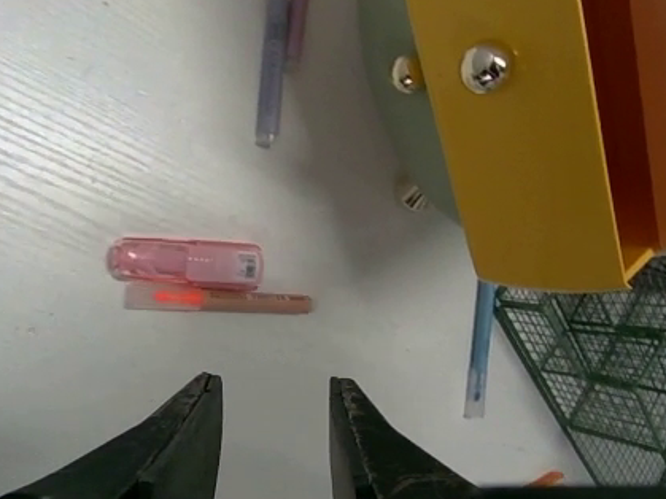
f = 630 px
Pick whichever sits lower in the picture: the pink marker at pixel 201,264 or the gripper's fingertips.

the gripper's fingertips

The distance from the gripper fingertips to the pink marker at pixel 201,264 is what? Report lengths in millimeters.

195

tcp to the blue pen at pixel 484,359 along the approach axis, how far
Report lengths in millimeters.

207

